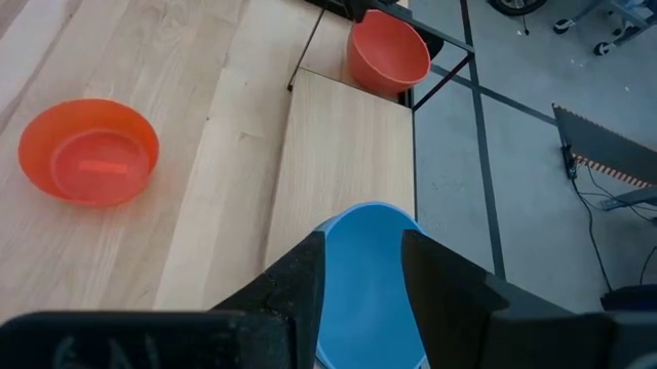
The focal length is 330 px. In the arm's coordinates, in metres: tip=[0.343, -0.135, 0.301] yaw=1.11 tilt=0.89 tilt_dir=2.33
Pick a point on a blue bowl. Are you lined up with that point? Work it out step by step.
Blue bowl: pixel (368, 328)
Where the gripper would land, going straight down: (231, 317)
Gap right in the image ≈ 0.123 m
Gap up in the image ≈ -0.013 m
Image right, in the arm's axes = (cos(yaw), sin(yaw)) = (cos(1.11), sin(1.11)) = (0.445, 0.896)
Image up, in the arm's axes = (-sin(yaw), cos(yaw)) = (-0.896, 0.445)
Move = gap right · image right + gap up · image up = 0.123 · (0.445, 0.896) + (-0.013) · (-0.896, 0.445) = (0.066, 0.104) m
New position = tip + move = (0.343, -0.135) + (0.066, 0.104) = (0.409, -0.031) m
Length of the move = √(0.066² + 0.104²) = 0.123 m
Lined up (within 0.02 m)? 0.123 ≥ 0.02, so no
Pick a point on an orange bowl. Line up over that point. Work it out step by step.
Orange bowl: pixel (89, 145)
Where the gripper would land, going straight down: (231, 317)
Gap right in the image ≈ -0.182 m
Gap up in the image ≈ 0.174 m
Image right, in the arm's axes = (cos(yaw), sin(yaw)) = (cos(1.11), sin(1.11)) = (0.445, 0.896)
Image up, in the arm's axes = (-sin(yaw), cos(yaw)) = (-0.896, 0.445)
Move = gap right · image right + gap up · image up = -0.182 · (0.445, 0.896) + 0.174 · (-0.896, 0.445) = (-0.237, -0.086) m
New position = tip + move = (0.343, -0.135) + (-0.237, -0.086) = (0.106, -0.221) m
Length of the move = √((-0.237)² + (-0.086)²) = 0.252 m
Lined up already (within 0.02 m)? 0.252 ≥ 0.02, so no
